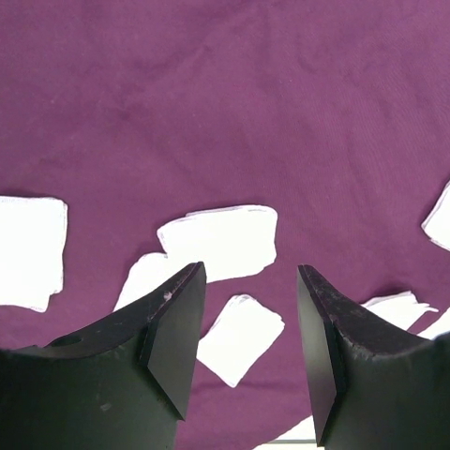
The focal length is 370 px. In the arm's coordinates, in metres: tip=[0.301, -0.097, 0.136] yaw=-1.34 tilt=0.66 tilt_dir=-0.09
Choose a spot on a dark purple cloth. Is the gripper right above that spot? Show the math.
Dark purple cloth: pixel (333, 112)
Where the gripper would land: (216, 211)
Error right in the picture ~ 0.087 m
Error up in the picture ~ 0.066 m
Picture right, in the arm's axes = (cos(yaw), sin(yaw)) = (cos(-1.34), sin(-1.34)) = (0.229, -0.973)
Picture up, in the arm's axes = (-sin(yaw), cos(yaw)) = (0.973, 0.229)
Move = error right * picture right + error up * picture up = 0.087 * (0.229, -0.973) + 0.066 * (0.973, 0.229) = (0.084, -0.070) m
New position = tip + move = (0.301, -0.097) + (0.084, -0.070) = (0.385, -0.167) m
Length of the move = sqrt(0.084**2 + (-0.070)**2) = 0.109 m
Lined up (within 0.02 m)? 0.109 >= 0.02, so no
